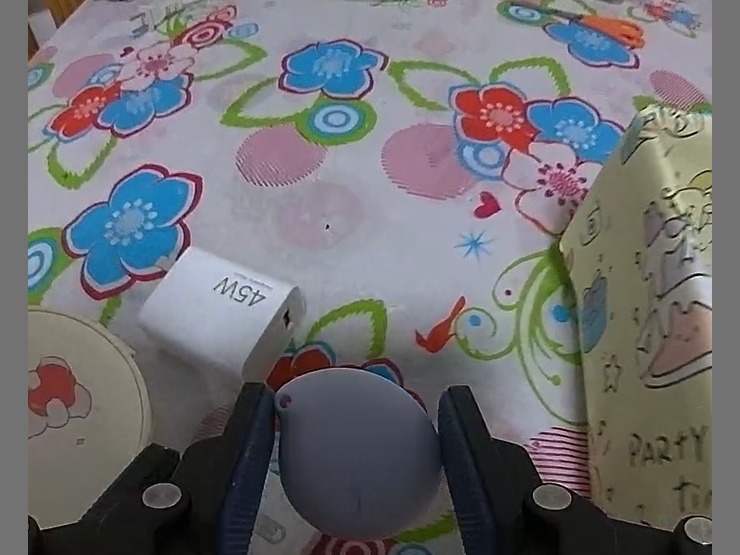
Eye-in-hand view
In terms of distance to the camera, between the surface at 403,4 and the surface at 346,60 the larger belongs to the surface at 403,4.
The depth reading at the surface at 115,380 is 0.121 m.
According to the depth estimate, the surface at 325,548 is 0.169 m from the camera.
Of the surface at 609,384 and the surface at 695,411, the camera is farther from the surface at 609,384.
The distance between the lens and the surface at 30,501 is 0.092 m.
